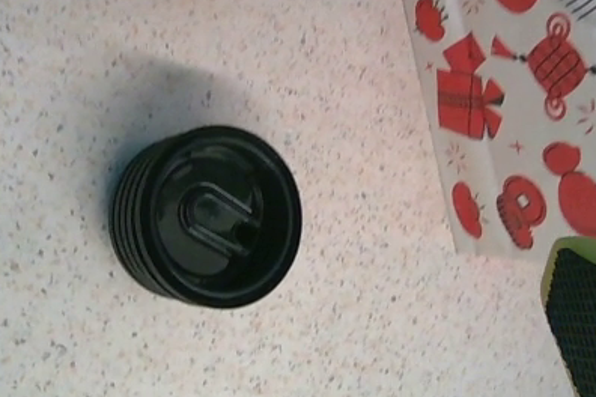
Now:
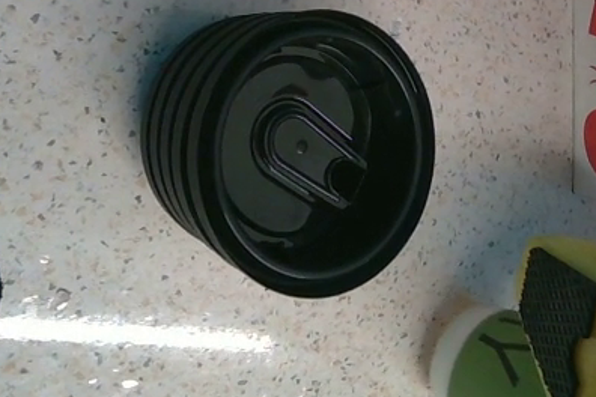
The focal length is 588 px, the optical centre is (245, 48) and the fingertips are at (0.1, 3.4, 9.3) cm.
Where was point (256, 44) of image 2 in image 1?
[171, 150]
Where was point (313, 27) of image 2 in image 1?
[211, 136]
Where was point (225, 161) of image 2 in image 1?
[161, 230]
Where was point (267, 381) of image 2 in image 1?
out of view
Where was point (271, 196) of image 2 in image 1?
[197, 251]
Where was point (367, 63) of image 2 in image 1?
[250, 157]
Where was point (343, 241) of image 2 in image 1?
[248, 273]
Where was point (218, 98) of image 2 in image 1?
[150, 185]
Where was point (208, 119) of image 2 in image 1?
[144, 199]
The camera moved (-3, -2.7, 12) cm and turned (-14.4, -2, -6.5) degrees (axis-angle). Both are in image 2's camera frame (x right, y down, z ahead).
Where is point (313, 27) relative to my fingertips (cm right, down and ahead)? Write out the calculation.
In image 1: (211, 136)
Lens distortion: small
Corrected for the turn = (211, 136) rotated by (14.4, 2, 6.5) degrees = (230, -16)
Shift in x = 230 − 313 = -83 px
Pixels from centre = 230 − 245 = -15 px
Depth = (focal length × move right − pixels from centre × move ahead) ÷ shift = (588 × (-3) − (-15) × 12) ÷ (-83) = (-1764 − (-180)) ÷ (-83) = -1584 ÷ (-83) = 19.1 cm
Right of the camera = (x − centre x) × depth ÷ focal length = (313 − 245) × 19.1 ÷ 588 = 2.2 cm
Down from the camera = (y − centre y) × depth ÷ focal length = (27 − 48) × 19.1 ÷ 588 = -0.7 cm
From the fingertips = (right, down, depth) − fingertips = (2.2, -0.7, 19.1) − (0.1, 3.4, 9.3) = (2.1, -4.1, 9.8) cm
Would closing now pinch that exact spot? no
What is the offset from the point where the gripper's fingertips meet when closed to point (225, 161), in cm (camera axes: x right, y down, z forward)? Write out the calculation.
In image 1: (161, 230)
Lens distortion: small
Corrected for the turn = (161, 230) rotated by (14.4, 2, 6.5) degrees = (174, 68)
Shift in y = 68 − 161 = -93 px
Pixels from centre = 68 − 48 = 20 px
Depth = (focal length × move down − pixels from centre × move ahead) ÷ shift = (588 × (-2.7) − 20 × 12) ÷ (-93) = (-1587.6 − 240) ÷ (-93) = -1827.6 ÷ (-93) = 19.7 cm
Right of the camera = (x − centre x) × depth ÷ focal length = (225 − 245) × 19.7 ÷ 588 = -0.7 cm
Down from the camera = (y − centre y) × depth ÷ focal length = (161 − 48) × 19.7 ÷ 588 = 3.8 cm
From the fingertips = (right, down, depth) − fingertips = (-0.7, 3.8, 19.7) − (0.1, 3.4, 9.3) = (-0.8, 0.4, 10.4) cm
Would closing now pinch that exact spot? no
